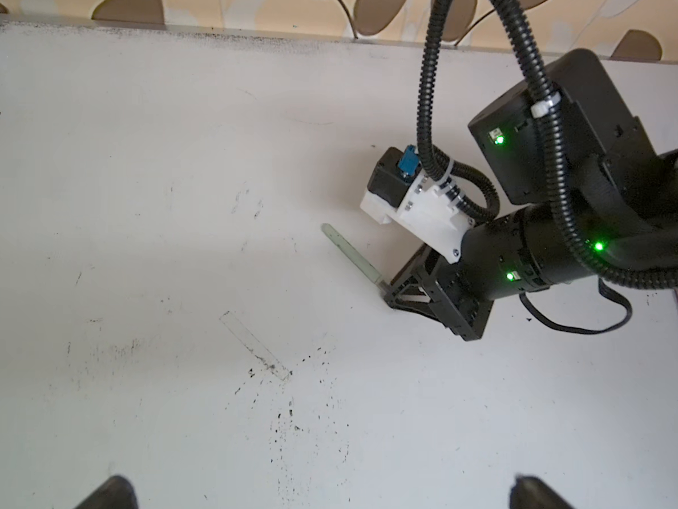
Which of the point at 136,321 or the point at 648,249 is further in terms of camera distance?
the point at 136,321

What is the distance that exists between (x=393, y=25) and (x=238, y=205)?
0.36 m

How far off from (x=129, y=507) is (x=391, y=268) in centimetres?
34.4

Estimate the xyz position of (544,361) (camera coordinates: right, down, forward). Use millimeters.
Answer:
(208, 103, 389)

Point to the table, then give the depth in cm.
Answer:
(288, 414), 32.9 cm

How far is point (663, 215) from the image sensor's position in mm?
200

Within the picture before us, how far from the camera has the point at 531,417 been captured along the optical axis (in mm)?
361

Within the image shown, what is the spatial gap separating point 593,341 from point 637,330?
0.06m

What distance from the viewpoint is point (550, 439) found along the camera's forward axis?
0.35 m

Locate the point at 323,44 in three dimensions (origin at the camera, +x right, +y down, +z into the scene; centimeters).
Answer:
(-2.3, -27.6, 55.9)

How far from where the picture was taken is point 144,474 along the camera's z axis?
0.29 metres

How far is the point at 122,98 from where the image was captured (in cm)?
46.4

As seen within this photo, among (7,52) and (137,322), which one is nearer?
(137,322)

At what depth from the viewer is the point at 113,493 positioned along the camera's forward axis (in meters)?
0.08

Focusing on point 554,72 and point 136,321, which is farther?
point 136,321

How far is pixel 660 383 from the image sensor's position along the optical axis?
399 mm

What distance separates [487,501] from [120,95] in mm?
566

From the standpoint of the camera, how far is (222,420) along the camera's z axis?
31.8 cm
